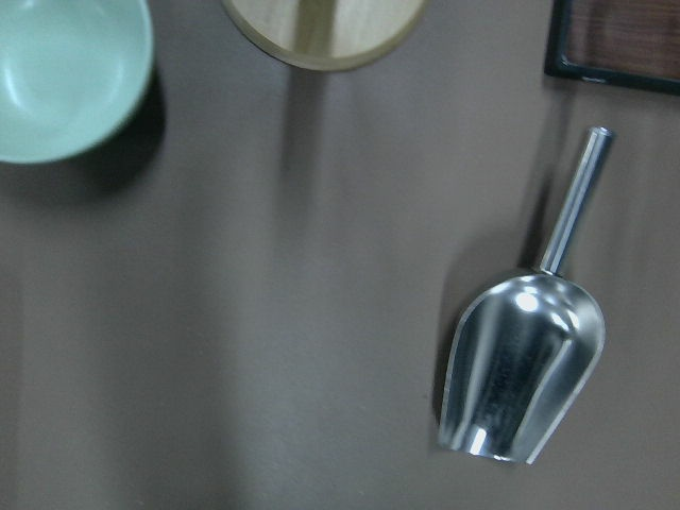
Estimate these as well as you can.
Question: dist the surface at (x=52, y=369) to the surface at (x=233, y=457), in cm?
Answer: 13.5

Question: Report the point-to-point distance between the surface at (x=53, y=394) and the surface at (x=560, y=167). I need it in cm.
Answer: 38.2

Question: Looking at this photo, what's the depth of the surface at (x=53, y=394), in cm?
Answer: 32.9

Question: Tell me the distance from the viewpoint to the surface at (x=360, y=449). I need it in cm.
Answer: 35.1

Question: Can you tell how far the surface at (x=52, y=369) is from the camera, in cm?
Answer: 32.8

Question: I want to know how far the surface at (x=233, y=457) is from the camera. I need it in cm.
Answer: 34.3

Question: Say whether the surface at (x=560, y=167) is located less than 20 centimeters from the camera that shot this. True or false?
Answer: False.

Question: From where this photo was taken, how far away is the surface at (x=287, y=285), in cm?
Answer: 33.8

